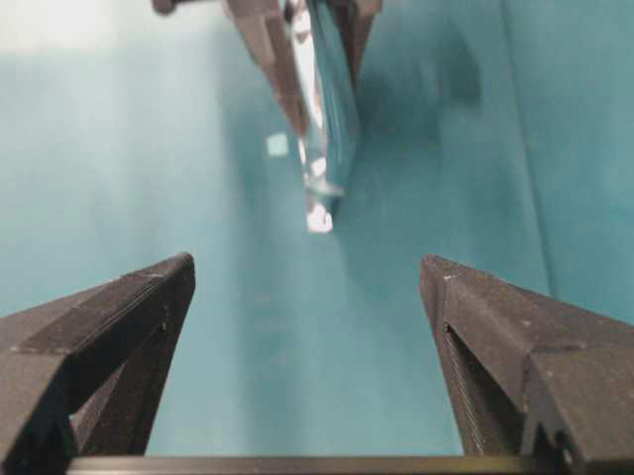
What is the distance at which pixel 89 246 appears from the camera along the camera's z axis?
1.252 ft

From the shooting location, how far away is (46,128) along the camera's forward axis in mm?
391

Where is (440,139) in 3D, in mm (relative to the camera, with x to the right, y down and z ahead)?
(78, -66, 392)

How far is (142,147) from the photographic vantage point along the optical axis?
1.281 ft

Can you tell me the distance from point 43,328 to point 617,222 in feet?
1.19

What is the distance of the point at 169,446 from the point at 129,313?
27.6 centimetres

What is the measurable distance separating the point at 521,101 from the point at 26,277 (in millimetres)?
316

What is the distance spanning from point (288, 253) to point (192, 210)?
0.06 meters

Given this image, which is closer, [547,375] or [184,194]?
[547,375]

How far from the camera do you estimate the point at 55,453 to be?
0.09m

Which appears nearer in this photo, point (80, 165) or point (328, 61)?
point (328, 61)

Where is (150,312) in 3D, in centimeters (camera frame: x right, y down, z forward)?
(-3.2, 1.3, 12.5)

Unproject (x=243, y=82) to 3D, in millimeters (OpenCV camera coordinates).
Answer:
(-43, -101, 397)

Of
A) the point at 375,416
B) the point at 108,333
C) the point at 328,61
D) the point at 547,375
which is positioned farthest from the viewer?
the point at 375,416

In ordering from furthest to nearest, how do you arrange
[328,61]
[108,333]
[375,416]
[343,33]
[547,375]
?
[375,416], [343,33], [328,61], [108,333], [547,375]

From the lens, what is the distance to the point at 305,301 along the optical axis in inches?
14.90

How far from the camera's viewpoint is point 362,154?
1.283ft

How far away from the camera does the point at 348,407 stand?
1.214 ft

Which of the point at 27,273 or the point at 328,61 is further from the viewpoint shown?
the point at 27,273

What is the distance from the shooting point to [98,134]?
391 millimetres

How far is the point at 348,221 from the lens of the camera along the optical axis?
1.264ft

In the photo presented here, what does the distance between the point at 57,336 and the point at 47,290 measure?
30.3cm

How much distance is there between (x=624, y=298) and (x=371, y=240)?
153mm
